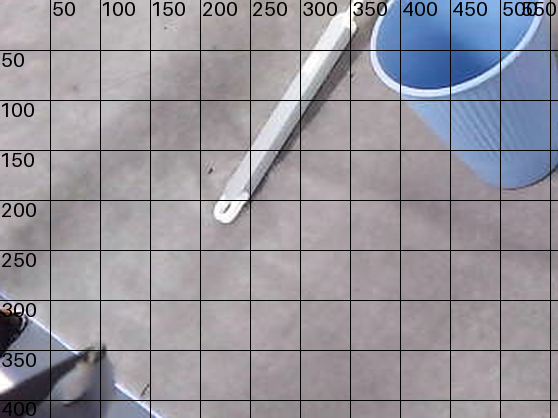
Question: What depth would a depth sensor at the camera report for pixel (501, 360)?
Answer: Looking through the camera, pixel (501, 360) is about 351 millimetres away.

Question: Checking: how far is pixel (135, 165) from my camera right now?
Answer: The distance from the camera to pixel (135, 165) is 578 millimetres.

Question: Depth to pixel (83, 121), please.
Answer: The depth of pixel (83, 121) is 643 millimetres.

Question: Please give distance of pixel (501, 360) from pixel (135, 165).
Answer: The distance separating pixel (501, 360) and pixel (135, 165) is roughly 333 millimetres.

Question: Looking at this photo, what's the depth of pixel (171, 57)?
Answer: Pixel (171, 57) has a depth from the camera of 622 millimetres.

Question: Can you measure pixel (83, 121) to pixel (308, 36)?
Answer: Taking depth into account, pixel (83, 121) and pixel (308, 36) are 215 millimetres apart.

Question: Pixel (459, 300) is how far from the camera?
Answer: As far as I can tell, pixel (459, 300) is 379 millimetres from the camera.

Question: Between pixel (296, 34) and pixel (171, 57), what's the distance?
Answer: The estimated distance from pixel (171, 57) to pixel (296, 34) is 122 millimetres.

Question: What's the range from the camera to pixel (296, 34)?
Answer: Pixel (296, 34) has a depth from the camera of 553 millimetres.

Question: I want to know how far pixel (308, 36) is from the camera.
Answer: In this image, the depth of pixel (308, 36) is roughly 545 millimetres.

